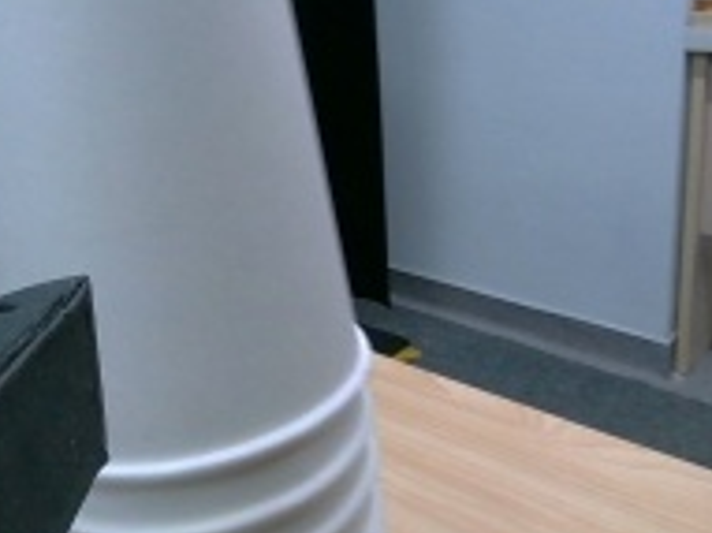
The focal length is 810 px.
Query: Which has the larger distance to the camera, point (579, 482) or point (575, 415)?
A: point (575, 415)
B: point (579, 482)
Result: A
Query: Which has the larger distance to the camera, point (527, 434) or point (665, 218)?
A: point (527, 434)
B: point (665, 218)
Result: B
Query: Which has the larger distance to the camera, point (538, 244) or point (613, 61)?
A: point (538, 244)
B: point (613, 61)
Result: A
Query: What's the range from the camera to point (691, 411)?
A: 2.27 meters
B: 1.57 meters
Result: B
